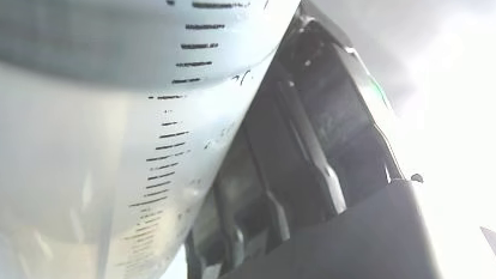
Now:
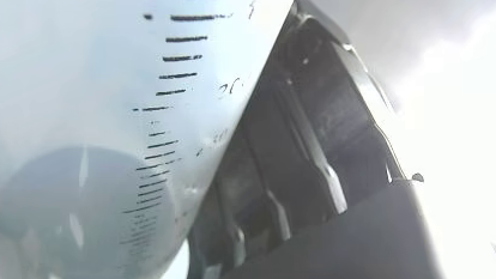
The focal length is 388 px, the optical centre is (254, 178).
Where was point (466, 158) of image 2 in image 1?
[483, 150]
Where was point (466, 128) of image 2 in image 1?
[485, 118]
